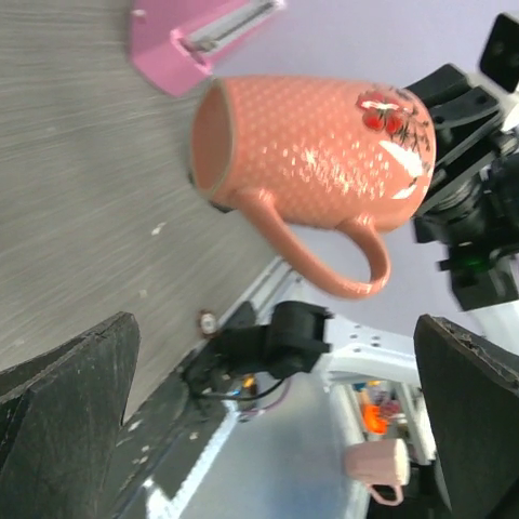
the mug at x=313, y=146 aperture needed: 11.4 cm.
